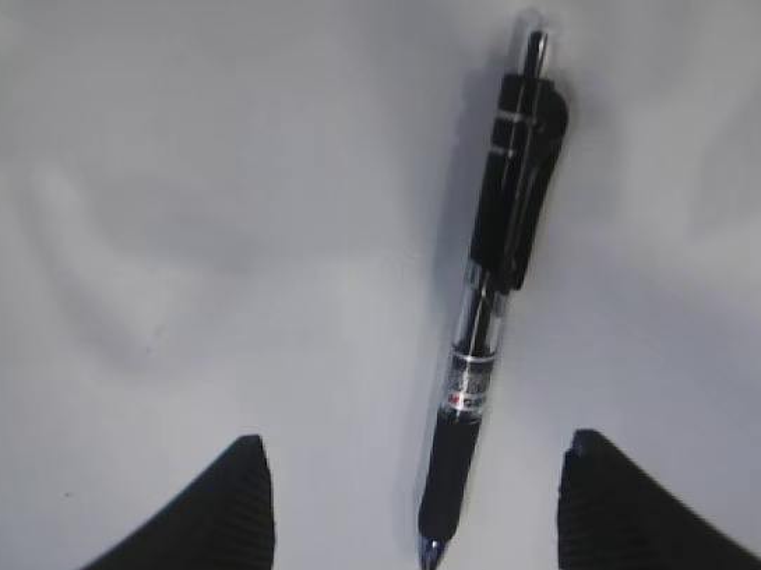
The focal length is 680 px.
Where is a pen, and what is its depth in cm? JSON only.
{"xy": [531, 118], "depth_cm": 14.6}
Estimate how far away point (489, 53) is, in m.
0.155
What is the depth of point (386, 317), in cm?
18.2
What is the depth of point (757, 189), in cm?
15.4
